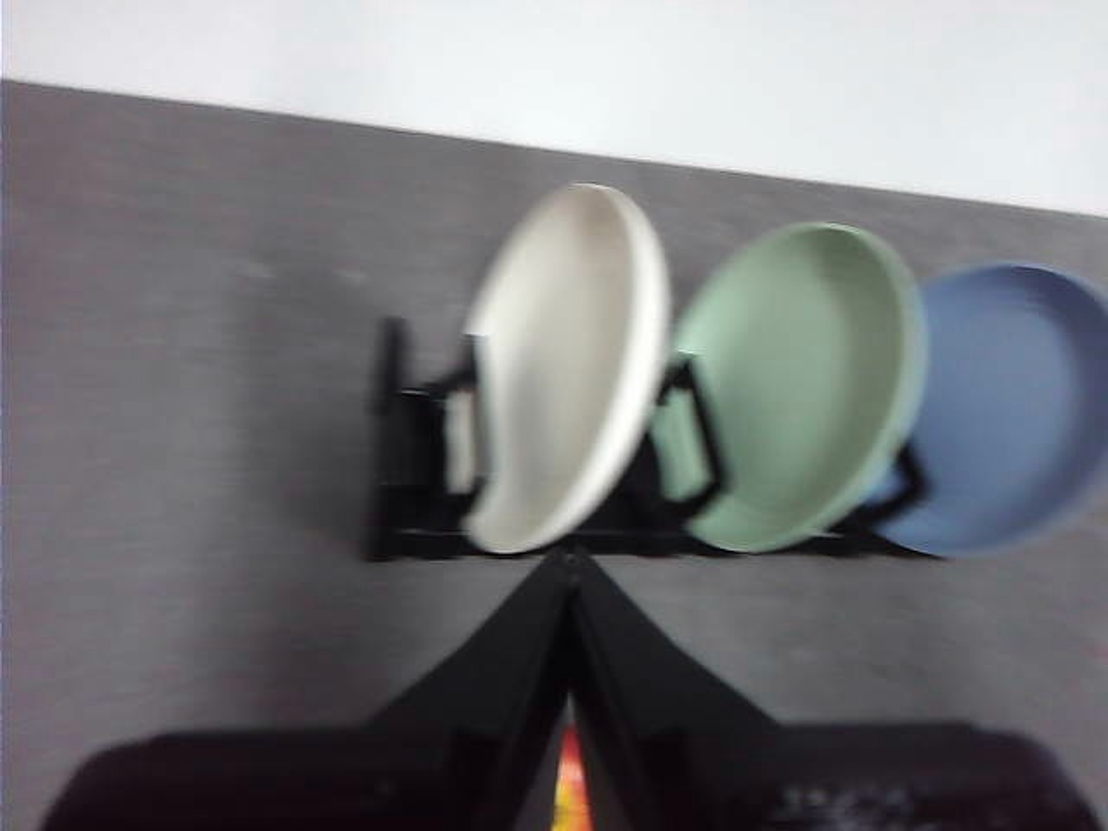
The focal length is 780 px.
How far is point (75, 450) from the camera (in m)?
0.437
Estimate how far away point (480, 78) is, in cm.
67.4
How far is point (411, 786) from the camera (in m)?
0.053
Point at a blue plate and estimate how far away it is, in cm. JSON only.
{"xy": [1010, 440], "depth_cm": 51.5}
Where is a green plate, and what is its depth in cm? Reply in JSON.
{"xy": [802, 333], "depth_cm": 47.6}
